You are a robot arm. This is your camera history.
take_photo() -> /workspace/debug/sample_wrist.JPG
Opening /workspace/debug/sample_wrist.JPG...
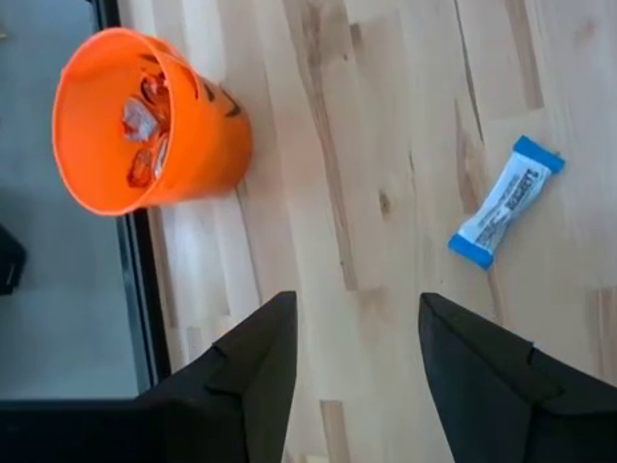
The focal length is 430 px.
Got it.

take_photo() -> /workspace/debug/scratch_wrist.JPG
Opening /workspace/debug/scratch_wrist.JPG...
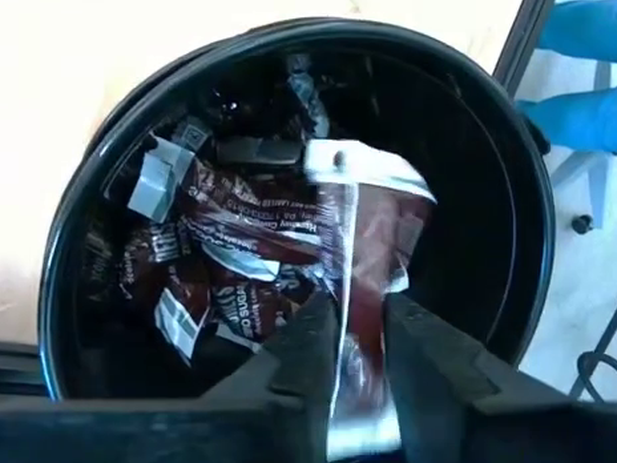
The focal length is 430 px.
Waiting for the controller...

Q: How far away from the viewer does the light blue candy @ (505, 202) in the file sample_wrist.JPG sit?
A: 30 cm
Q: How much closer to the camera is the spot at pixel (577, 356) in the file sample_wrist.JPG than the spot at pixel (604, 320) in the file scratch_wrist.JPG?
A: 144 cm
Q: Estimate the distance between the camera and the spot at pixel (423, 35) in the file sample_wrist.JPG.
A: 33 cm
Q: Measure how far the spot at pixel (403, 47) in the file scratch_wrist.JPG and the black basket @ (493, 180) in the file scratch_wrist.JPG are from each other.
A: 6 cm
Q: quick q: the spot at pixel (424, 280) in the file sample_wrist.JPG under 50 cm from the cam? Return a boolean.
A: true
